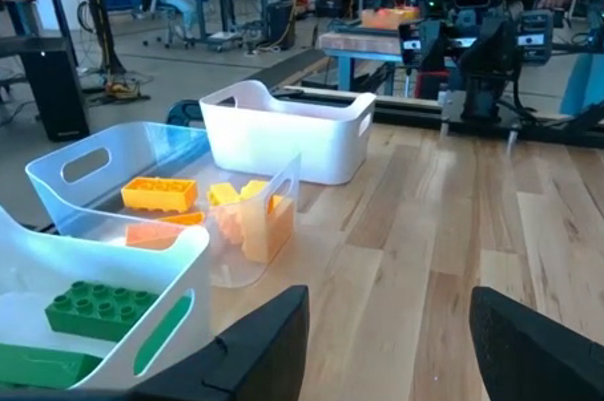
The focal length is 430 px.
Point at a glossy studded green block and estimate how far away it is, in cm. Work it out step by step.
Pixel: (96, 311)
Endpoints: (95, 338), (104, 286)
Size in the image = √((104 − 95)² + (338 − 286)²) = 53 px
Real size ≈ 3.6 cm
Depth = focal length × real size / size in the image = 430 × 3.6 / 53 = 29.2 cm
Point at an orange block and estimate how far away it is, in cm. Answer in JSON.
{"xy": [147, 235], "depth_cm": 33.2}
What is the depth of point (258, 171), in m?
0.536
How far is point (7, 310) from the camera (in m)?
0.310
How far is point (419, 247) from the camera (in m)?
0.412
